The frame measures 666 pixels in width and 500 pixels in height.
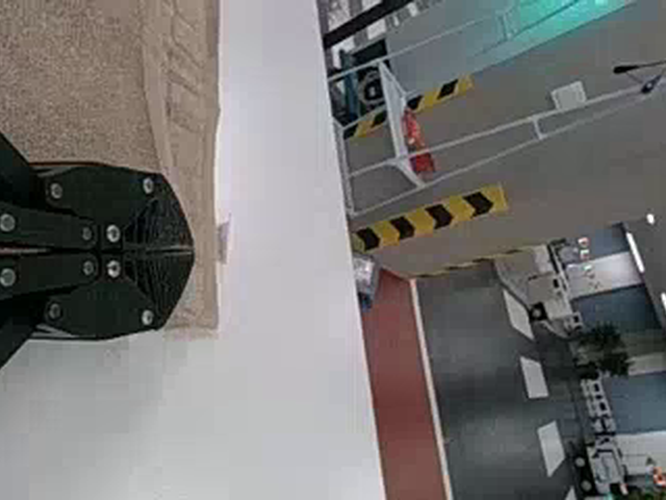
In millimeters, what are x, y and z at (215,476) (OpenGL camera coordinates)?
(-60, -115, -231)

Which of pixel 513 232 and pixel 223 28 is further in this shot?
pixel 513 232

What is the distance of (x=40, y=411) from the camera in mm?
172

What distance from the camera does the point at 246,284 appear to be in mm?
294

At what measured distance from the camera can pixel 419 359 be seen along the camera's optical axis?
2827mm

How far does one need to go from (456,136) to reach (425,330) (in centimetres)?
138.1

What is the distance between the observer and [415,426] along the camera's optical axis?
96.88 inches

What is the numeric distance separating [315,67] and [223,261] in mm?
300

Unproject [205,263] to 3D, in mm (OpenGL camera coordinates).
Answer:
(-73, -8, -259)

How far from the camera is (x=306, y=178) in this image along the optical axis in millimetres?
406

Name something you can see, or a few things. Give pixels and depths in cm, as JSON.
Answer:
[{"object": "towel", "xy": [53, 71], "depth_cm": 21.2}]

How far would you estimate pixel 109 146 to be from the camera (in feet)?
0.747

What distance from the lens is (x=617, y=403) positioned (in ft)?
36.666

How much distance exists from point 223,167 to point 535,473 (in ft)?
18.164

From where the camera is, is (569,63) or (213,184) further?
(569,63)

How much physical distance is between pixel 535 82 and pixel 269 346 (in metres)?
2.164

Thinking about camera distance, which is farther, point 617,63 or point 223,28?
point 617,63

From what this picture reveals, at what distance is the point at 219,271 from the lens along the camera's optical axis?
274 millimetres
